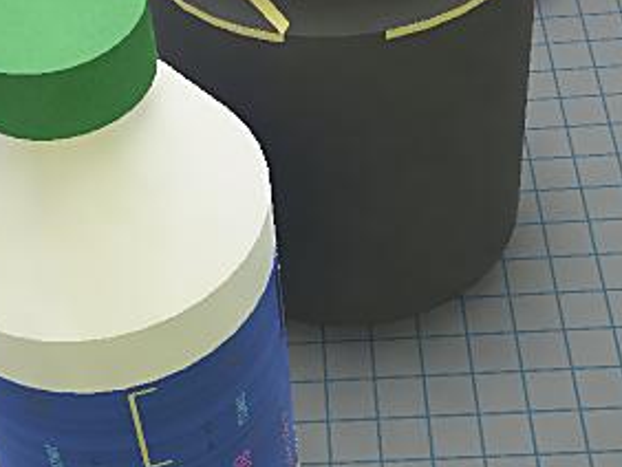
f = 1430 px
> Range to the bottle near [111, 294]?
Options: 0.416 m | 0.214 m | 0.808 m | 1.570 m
0.214 m
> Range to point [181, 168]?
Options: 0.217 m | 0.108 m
0.217 m
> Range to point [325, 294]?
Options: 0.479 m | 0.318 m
0.318 m
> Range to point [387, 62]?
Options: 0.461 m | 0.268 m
0.268 m
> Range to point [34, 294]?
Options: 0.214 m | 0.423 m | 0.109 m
0.214 m
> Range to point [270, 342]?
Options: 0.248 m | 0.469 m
0.248 m
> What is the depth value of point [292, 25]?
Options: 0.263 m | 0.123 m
0.263 m
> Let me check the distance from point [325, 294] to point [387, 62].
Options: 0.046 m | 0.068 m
0.068 m
